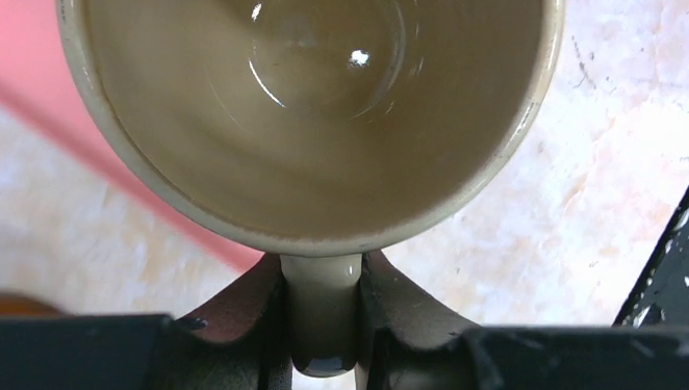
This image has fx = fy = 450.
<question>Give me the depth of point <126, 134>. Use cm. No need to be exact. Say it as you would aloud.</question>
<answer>eight centimetres</answer>
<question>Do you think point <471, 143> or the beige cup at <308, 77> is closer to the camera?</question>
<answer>point <471, 143></answer>
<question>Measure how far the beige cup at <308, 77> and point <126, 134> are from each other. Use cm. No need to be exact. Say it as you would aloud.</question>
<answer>seven centimetres</answer>
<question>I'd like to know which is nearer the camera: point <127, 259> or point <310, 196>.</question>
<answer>point <310, 196></answer>
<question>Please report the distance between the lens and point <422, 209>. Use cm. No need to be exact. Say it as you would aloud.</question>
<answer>nine centimetres</answer>
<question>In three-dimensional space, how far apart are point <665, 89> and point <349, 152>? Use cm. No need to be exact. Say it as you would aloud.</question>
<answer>twenty-three centimetres</answer>
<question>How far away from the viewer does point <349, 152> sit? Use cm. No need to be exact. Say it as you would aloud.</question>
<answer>thirteen centimetres</answer>
